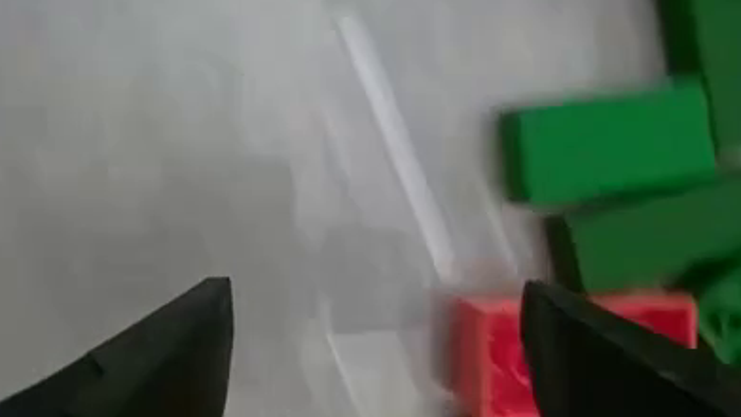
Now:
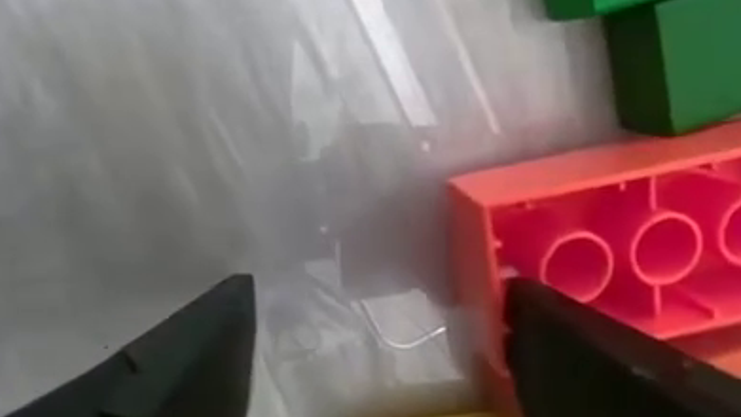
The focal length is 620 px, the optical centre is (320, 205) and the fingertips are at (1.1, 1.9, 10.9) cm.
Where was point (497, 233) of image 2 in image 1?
[491, 331]
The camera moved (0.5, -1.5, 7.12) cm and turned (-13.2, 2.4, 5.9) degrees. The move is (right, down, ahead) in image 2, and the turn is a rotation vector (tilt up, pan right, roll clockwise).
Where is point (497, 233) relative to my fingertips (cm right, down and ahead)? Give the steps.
In image 1: (491, 331)
Lens distortion: small
With the camera's turn undone = (491, 331) rotated by (13.2, -2.4, -5.9) degrees = (465, 170)
Parallax in y = 170 - 233 = -63 px
Pixels from centre = 170 - 205 = -35 px
Depth = (focal length × move down - pixels from centre × move ahead) / parallax = (620 × (-1.5) - (-35) × 7.12) / (-63) = (-930 - (-249.2)) / (-63) = -680.8 / (-63) = 10.8 cm
Right of the camera = (x - centre x) × depth / focal length = (497 - 320) × 10.8 / 620 = 3.1 cm
Down from the camera = (y - centre y) × depth / focal length = (233 - 205) × 10.8 / 620 = 0.5 cm
From the fingertips = (right, down, depth) - fingertips = (3.1, 0.5, 10.8) - (1.1, 1.9, 10.9) = (2.0, -1.4, -0.1) cm
If I closed now, would that point be between the fingertips? maybe
